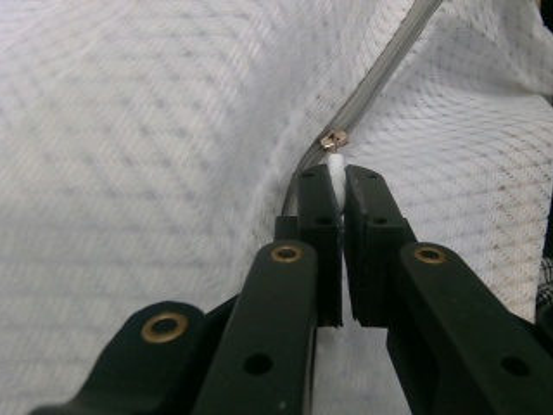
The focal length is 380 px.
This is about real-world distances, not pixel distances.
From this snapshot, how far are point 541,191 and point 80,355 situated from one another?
7.21 inches

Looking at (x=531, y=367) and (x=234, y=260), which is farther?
(x=234, y=260)

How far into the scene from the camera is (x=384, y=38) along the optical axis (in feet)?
0.57

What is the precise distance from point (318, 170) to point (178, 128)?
55mm

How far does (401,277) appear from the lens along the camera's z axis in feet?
0.23

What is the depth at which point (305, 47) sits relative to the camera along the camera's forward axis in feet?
0.52

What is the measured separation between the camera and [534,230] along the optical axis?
5.57 inches

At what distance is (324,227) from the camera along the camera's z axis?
0.09m

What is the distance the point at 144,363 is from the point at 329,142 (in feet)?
0.38

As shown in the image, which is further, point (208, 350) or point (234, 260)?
point (234, 260)

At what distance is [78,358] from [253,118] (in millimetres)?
102

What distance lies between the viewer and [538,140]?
0.16 m

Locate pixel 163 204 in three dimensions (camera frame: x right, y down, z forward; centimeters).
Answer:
(-3.9, -0.1, 13.3)

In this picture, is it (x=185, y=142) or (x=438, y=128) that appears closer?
(x=185, y=142)

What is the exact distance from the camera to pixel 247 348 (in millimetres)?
54

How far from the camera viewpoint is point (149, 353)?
0.185 feet

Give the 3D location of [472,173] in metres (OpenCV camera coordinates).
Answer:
(0.084, -0.014, 0.153)
